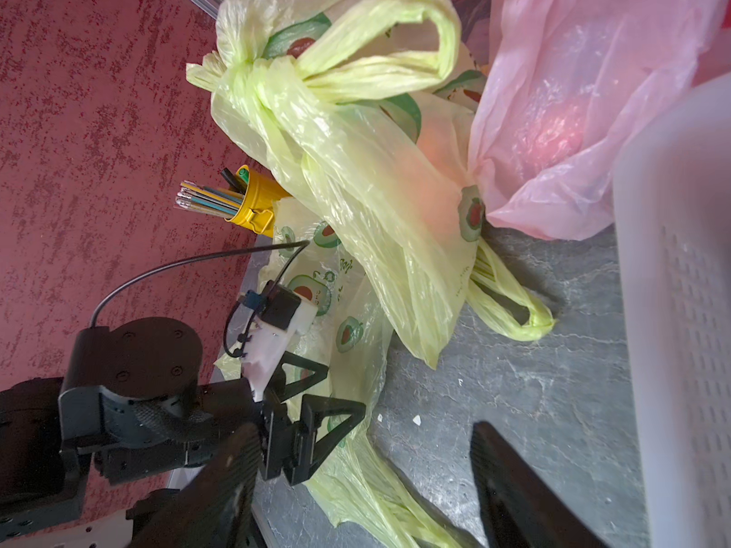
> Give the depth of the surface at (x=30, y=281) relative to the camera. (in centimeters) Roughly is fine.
50
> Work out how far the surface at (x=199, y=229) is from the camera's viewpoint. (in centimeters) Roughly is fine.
65
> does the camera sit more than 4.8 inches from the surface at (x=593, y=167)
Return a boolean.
True
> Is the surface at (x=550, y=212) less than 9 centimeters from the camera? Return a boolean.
False
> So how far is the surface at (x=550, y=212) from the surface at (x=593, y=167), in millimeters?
31
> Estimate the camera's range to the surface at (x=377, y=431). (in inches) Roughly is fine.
13
